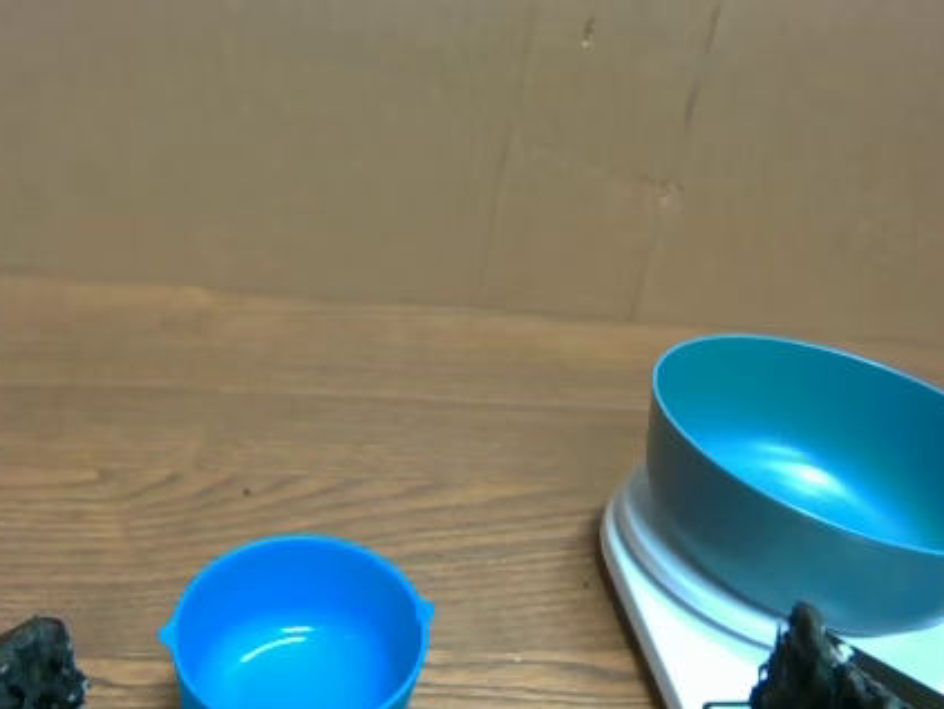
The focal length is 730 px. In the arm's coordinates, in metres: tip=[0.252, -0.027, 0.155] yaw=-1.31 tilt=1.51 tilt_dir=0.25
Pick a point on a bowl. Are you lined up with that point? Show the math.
Bowl: pixel (853, 499)
Where the gripper would land if it went straight down: below the picture
Offset right in the picture ≈ 0.235 m
Offset up in the picture ≈ 0.233 m
Picture right, in the arm's axes = (cos(yaw), sin(yaw)) = (cos(-1.31), sin(-1.31)) = (0.258, -0.966)
Picture up, in the arm's axes = (-sin(yaw), cos(yaw)) = (0.966, 0.258)
Move = offset right × picture right + offset up × picture up = 0.235 × (0.258, -0.966) + 0.233 × (0.966, 0.258) = (0.286, -0.167) m
Target = tip + move = (0.252, -0.027) + (0.286, -0.167) = (0.538, -0.194) m
Length of the move = √(0.286² + (-0.167)²) = 0.331 m
Lined up (within 0.02 m)? 0.331 ≥ 0.02, so no
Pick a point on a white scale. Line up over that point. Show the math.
White scale: pixel (705, 629)
Where the gripper would land if it went straight down: below the picture
Offset right in the picture ≈ 0.137 m
Offset up in the picture ≈ 0.153 m
Picture right, in the arm's axes = (cos(yaw), sin(yaw)) = (cos(-1.31), sin(-1.31)) = (0.258, -0.966)
Picture up, in the arm's axes = (-sin(yaw), cos(yaw)) = (0.966, 0.258)
Move = offset right × picture right + offset up × picture up = 0.137 × (0.258, -0.966) + 0.153 × (0.966, 0.258) = (0.183, -0.093) m
Target = tip + move = (0.252, -0.027) + (0.183, -0.093) = (0.435, -0.120) m
Length of the move = √(0.183² + (-0.093)²) = 0.205 m
Lined up before moving (within 0.02 m)? 0.205 ≥ 0.02, so no
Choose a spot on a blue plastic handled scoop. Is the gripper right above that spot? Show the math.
Blue plastic handled scoop: pixel (296, 629)
Where the gripper would land if it went straight down: below the picture
Offset right in the picture ≈ -0.032 m
Offset up in the picture ≈ 0.140 m
Picture right, in the arm's axes = (cos(yaw), sin(yaw)) = (cos(-1.31), sin(-1.31)) = (0.258, -0.966)
Picture up, in the arm's axes = (-sin(yaw), cos(yaw)) = (0.966, 0.258)
Move = offset right × picture right + offset up × picture up = -0.032 × (0.258, -0.966) + 0.140 × (0.966, 0.258) = (0.127, 0.067) m
Target = tip + move = (0.252, -0.027) + (0.127, 0.067) = (0.379, 0.040) m
Length of the move = √(0.127² + 0.067²) = 0.144 m
Lined up (within 0.02 m)? 0.144 ≥ 0.02, so no
